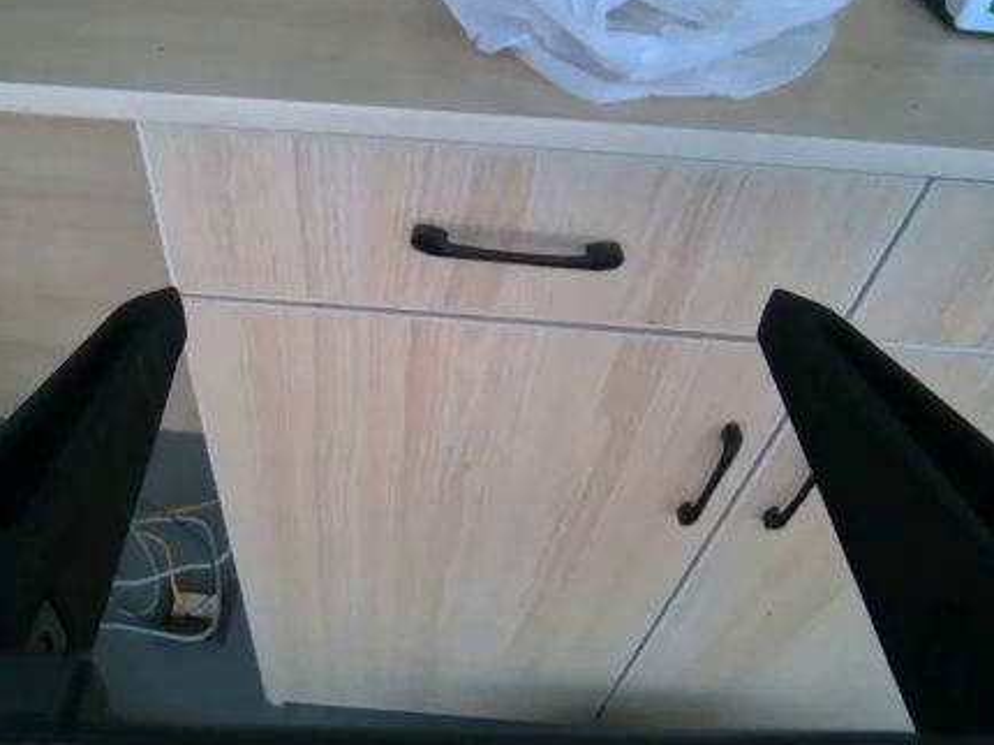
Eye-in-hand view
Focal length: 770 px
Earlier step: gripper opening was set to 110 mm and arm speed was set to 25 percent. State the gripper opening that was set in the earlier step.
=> The gripper opening was set to 110 mm.
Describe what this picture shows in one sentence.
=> Two black gripper fingers frame a light wooden cabinet with a drawer, doors and dark handles, with a crumpled white plastic bag on the countertop and some cables on the floor to the left.
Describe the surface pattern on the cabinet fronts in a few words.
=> Light wood grain
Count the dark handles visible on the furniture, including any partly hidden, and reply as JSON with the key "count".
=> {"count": 3}
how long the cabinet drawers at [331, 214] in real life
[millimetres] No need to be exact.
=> 439 mm
